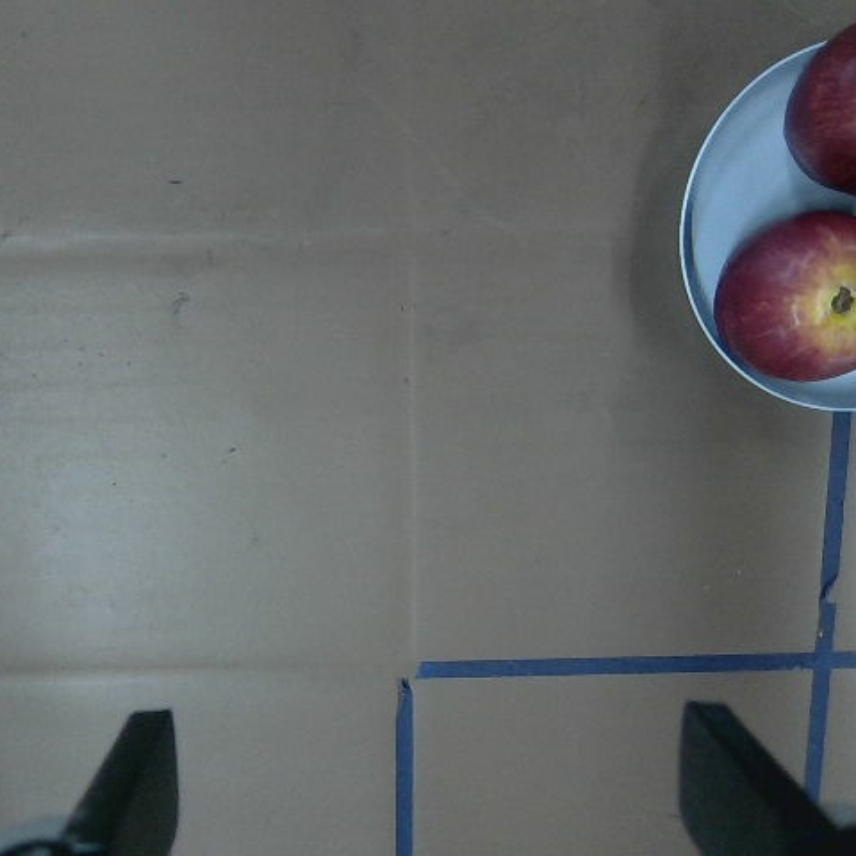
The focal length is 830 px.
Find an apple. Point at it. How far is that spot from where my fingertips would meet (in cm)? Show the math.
Where the fingertips would meet: at (423, 728), depth ≈ 16.0 cm
Apple: at (812, 295), depth ≈ 36.5 cm
Forward = object depth - fingertip depth = 36.5 - 16.0 = 20.5 cm
Right of the fingertips ≈ 18.7 cm
Down from the fingertips ≈ -11.8 cm
Total distance = sqrt(forward^2 + right^2 + down^2) = sqrt(20.5^2 + 18.7^2 + (-11.8)^2) = 30.2 cm
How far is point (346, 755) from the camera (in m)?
0.475
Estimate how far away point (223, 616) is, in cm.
46.0
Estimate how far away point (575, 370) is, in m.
0.439
